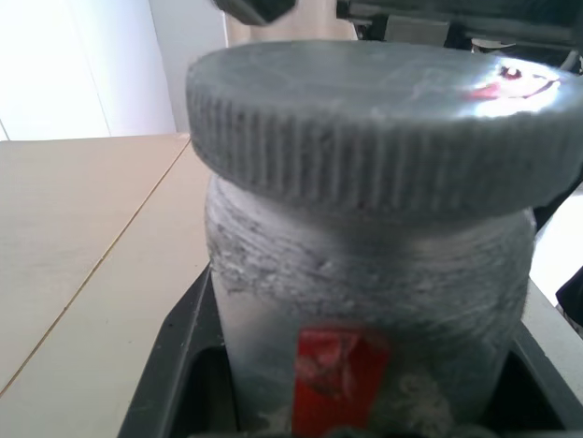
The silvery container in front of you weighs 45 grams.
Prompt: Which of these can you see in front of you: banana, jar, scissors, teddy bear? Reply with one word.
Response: Jar

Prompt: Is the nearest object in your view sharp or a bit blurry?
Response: A bit blurry

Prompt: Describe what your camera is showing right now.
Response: A scuffed, silvery-grey cylindrical container with a ridged round top and a red patch on its side fills much of the view, with a pale tiled surface behind it.

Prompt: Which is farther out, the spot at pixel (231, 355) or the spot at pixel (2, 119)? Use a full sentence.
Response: Of the spot at pixel (231, 355) and the spot at pixel (2, 119), the one farther from the camera is the spot at pixel (2, 119).

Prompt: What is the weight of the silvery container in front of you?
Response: 45 grams

